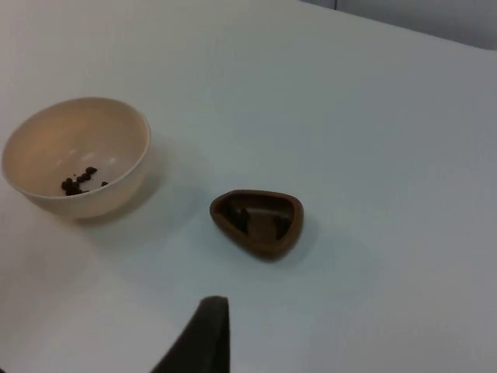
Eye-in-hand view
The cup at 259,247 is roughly 8.9cm across.
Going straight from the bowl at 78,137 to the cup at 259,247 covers 25.0cm.
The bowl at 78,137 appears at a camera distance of 53.4cm.
